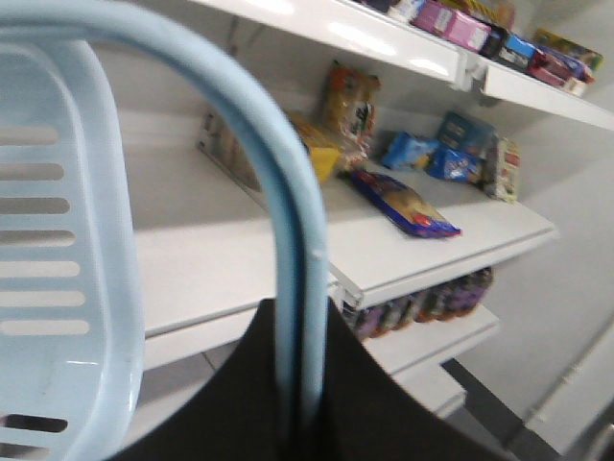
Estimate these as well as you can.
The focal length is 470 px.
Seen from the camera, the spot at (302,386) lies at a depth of 7.9 cm.
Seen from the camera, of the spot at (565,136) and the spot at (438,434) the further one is the spot at (565,136).
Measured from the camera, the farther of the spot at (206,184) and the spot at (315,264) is the spot at (206,184).
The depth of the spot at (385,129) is 112.3 cm.
